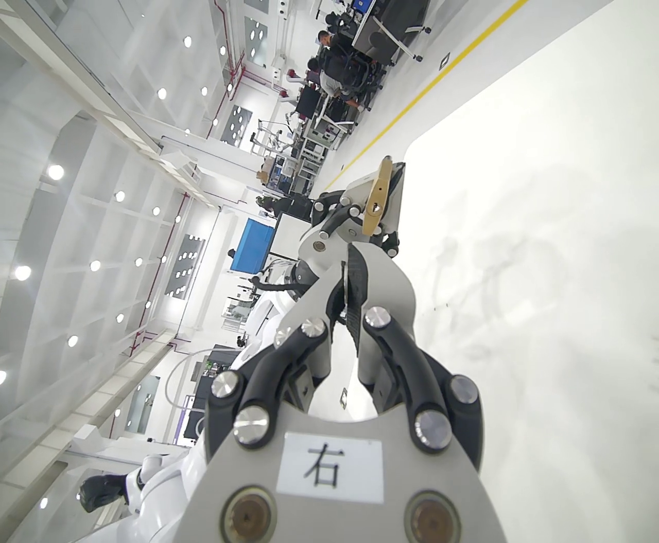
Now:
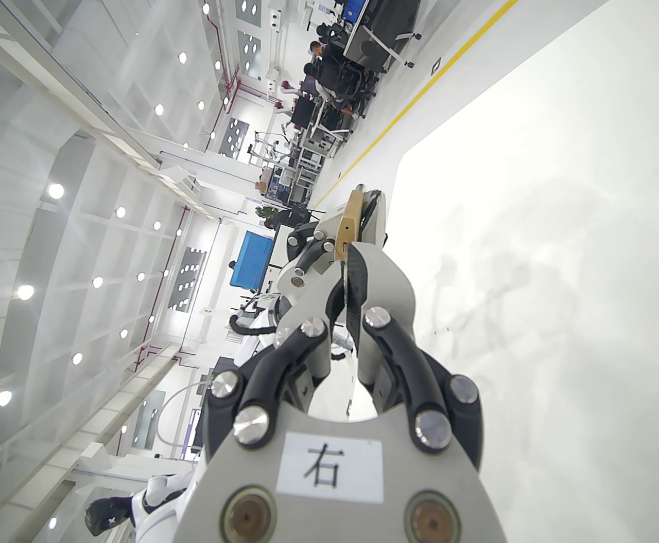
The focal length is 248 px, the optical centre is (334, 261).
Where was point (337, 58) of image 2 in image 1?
[345, 48]
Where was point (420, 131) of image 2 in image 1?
[425, 126]
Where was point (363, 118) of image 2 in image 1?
[369, 111]
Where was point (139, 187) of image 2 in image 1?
[139, 171]
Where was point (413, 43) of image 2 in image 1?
[423, 37]
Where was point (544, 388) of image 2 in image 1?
[536, 353]
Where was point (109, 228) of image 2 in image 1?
[108, 212]
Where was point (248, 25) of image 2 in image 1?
[255, 11]
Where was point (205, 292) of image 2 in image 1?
[203, 280]
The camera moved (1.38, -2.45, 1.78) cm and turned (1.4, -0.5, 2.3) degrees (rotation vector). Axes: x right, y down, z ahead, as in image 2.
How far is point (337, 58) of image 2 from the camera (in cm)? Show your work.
Same point in image 1: (345, 48)
Lens distortion: too large to triangulate
Estimated depth ≈ 361.7 cm
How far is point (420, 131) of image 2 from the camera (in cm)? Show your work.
Same point in image 1: (425, 126)
Lens distortion: small
Without the rotation = (425, 126) rotated by (-1.4, 0.5, -2.3) degrees = (421, 130)
Parallax in x = 421 - 420 = 1 px, too small to triangulate
Estimated depth ≈ 204.2 cm
